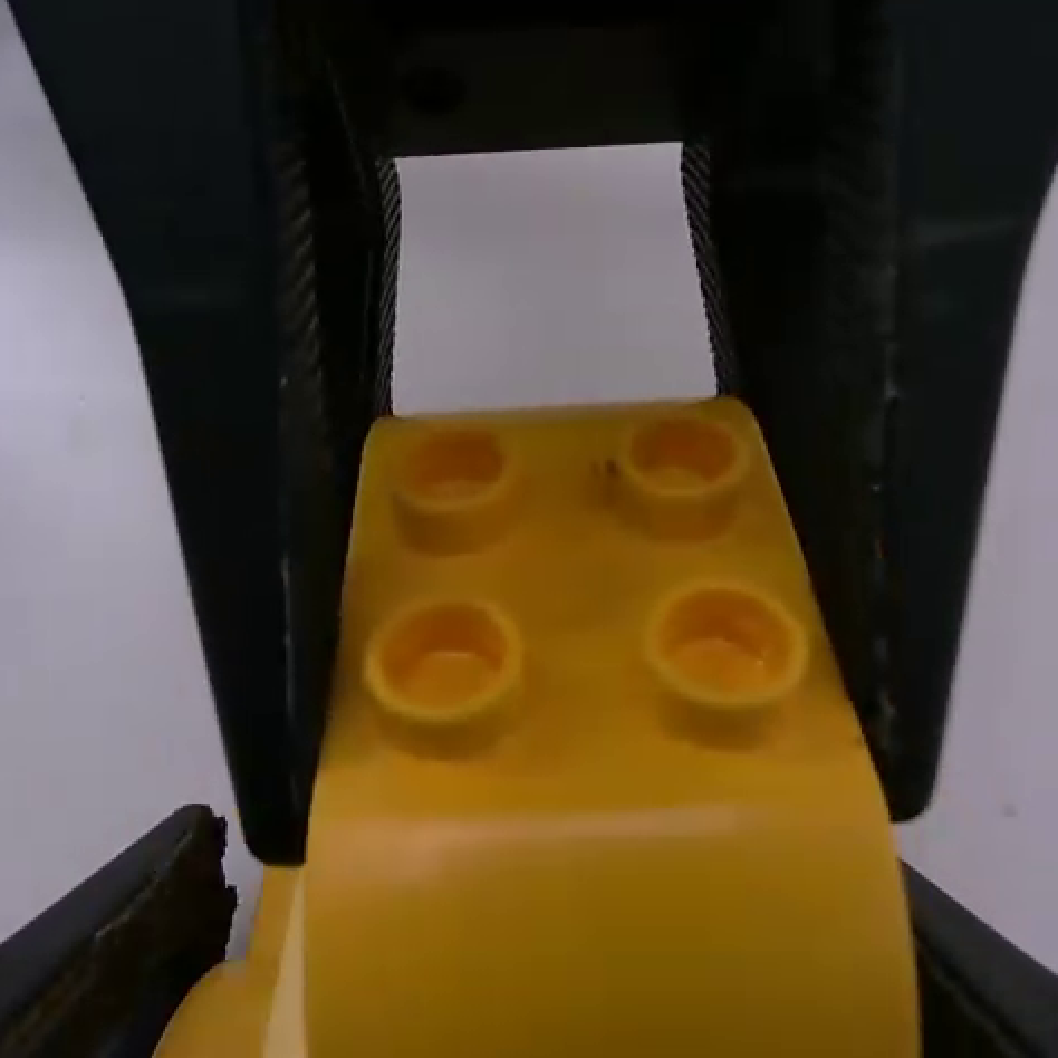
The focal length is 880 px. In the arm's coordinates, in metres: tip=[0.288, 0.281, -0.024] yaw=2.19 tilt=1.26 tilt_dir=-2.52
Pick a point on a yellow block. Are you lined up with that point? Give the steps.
Yellow block: pixel (588, 701)
Spot straight below the gripper: (504, 853)
Gap right in the image ≈ 0.006 m
Gap up in the image ≈ -0.013 m, ignoring height (the point only appears above the landing spot because of the viewpoint)
Image right, in the arm's axes = (cos(yaw), sin(yaw)) = (cos(2.19), sin(2.19)) = (-0.580, 0.814)
Image up, in the arm's axes = (-sin(yaw), cos(yaw)) = (-0.814, -0.580)
Move = gap right × image right + gap up × image up = 0.006 × (-0.580, 0.814) + (-0.013) × (-0.814, -0.580) = (0.007, 0.012) m
Goal = tip + move = (0.288, 0.281) + (0.007, 0.012) = (0.295, 0.293) m
Distance to move = √(0.007² + 0.012²) = 0.014 m
Lined up (within 0.02 m)? 0.014 < 0.02, so yes
